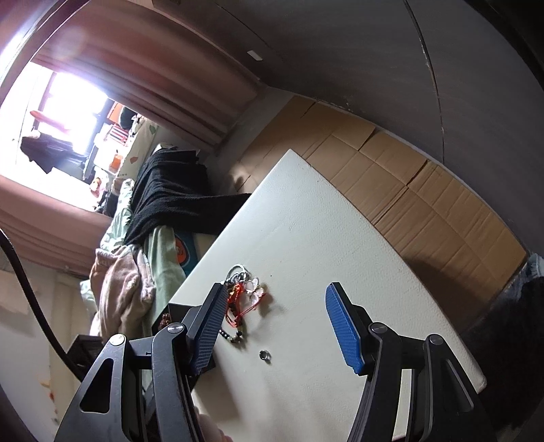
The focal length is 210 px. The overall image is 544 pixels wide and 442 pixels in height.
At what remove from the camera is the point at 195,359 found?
6.6cm

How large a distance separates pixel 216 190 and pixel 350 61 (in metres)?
1.10

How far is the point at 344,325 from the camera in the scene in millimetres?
85

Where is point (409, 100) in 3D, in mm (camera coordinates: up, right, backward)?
(342, 346, -372)

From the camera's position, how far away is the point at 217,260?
328mm

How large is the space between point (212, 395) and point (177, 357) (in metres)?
0.29

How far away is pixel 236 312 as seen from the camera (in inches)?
10.34

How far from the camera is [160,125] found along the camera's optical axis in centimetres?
112.1

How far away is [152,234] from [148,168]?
0.55 m

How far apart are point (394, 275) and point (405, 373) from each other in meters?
0.09

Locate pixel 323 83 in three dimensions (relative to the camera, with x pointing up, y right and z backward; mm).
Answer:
(613, 198, -673)

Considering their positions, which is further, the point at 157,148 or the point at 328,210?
the point at 157,148

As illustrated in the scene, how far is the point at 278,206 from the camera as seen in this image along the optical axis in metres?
0.27

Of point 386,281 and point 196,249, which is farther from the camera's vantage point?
point 196,249

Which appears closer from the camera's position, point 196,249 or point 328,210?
point 328,210

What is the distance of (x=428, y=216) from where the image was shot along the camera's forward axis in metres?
0.48

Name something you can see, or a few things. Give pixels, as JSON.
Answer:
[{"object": "window", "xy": [68, 99]}]

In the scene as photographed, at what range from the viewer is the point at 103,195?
165.6 cm
